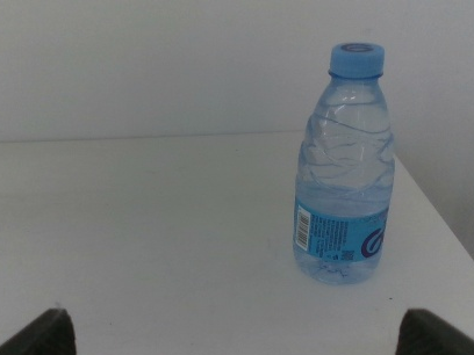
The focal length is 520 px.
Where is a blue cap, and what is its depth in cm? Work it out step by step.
Pixel: (356, 63)
Opposite edges: (331, 60), (382, 60)
Apparent span = 382 - 331 = 51 px
Actual span: about 2.9 cm
Distance from the camera = focal length * actual span / apparent span = 520 * 2.9 / 51 = 29.6 cm
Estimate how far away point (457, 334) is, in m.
0.102
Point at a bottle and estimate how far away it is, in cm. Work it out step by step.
Pixel: (345, 154)
Opposite edges: (335, 283), (357, 43)
Apparent span = sqrt((357 - 335)^2 + (283 - 43)^2) = 241 px
Actual span: about 17.0 cm
Distance from the camera = focal length * actual span / apparent span = 520 * 17.0 / 241 = 36.7 cm
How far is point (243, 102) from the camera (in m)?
0.615
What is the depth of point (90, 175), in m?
0.563
